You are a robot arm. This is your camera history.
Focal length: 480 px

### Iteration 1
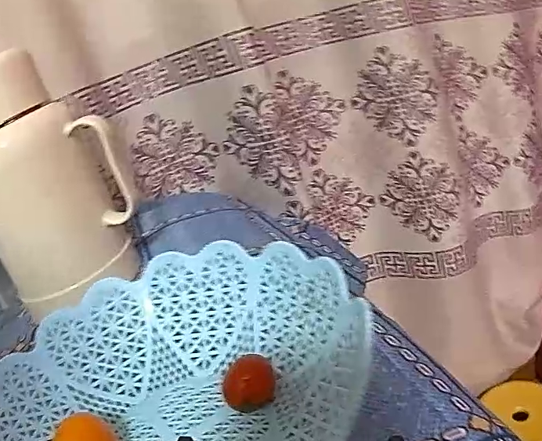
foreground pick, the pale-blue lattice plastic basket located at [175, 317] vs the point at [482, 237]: the pale-blue lattice plastic basket located at [175, 317]
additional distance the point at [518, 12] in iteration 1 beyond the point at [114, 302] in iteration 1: 0.416 m

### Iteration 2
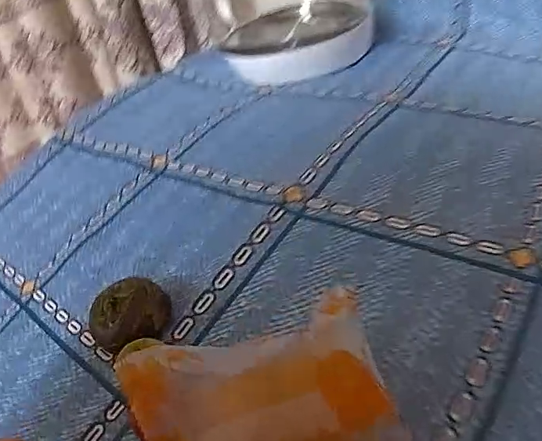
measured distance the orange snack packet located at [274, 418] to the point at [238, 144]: 0.244 m
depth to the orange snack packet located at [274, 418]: 0.121 m

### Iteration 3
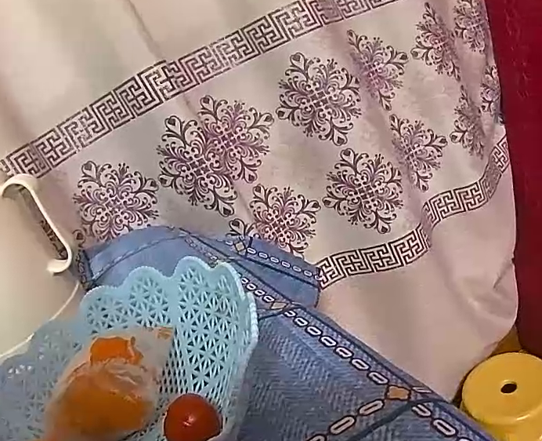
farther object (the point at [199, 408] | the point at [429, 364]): the point at [429, 364]
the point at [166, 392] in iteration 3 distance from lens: 0.262 m
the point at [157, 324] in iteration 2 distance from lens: 0.211 m
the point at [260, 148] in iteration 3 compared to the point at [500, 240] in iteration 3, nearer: the point at [260, 148] in iteration 3
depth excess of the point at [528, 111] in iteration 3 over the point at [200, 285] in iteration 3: 0.565 m
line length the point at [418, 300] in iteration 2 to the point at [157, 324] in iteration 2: 0.116 m
